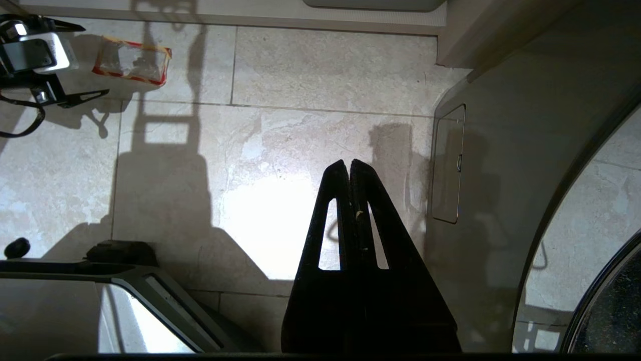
Taking 1 meter as the threshold, is the point at (374, 130) beyond it from the camera? (yes/no)
No.
Please tell me the depth of the point at (545, 111) as seen from the camera. I need it in m. Digits only.
0.254
Please tell me whether the point at (84, 333) or the point at (163, 257) is farther from the camera.
point at (163, 257)
What's the range from the camera to the point at (583, 197)? I need it in m. Digits only.
0.205
Measured from the camera, is the point at (450, 215) farther than the point at (331, 30)? (yes/no)
No.
